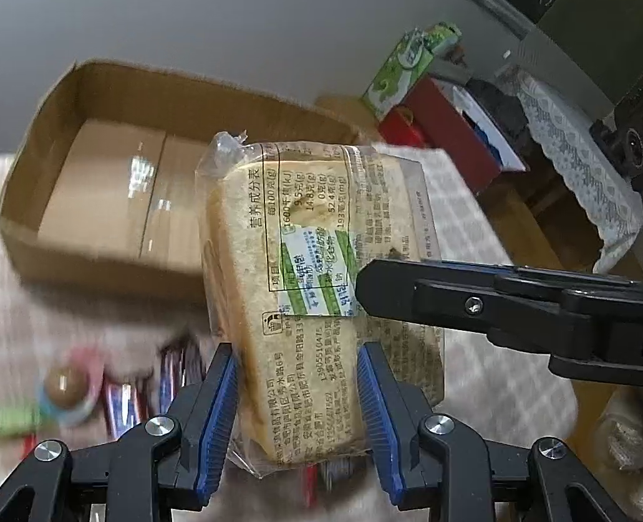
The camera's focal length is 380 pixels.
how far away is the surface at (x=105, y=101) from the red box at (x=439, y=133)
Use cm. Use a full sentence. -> From the red box at (x=439, y=133) to the surface at (x=105, y=101) it is 75.9 centimetres.
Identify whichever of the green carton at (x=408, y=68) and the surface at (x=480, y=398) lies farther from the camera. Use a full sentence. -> As for the green carton at (x=408, y=68) and the surface at (x=480, y=398), the farther away is the green carton at (x=408, y=68).
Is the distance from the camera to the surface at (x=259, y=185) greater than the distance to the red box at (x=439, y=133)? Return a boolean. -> False
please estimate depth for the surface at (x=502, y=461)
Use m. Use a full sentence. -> The estimated depth of the surface at (x=502, y=461) from the camera is 0.069 metres.
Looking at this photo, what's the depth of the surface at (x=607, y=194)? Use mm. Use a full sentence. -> Along the camera's viewing axis, the surface at (x=607, y=194) is 926 millimetres out.
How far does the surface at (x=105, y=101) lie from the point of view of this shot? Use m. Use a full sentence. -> The depth of the surface at (x=105, y=101) is 0.263 metres.
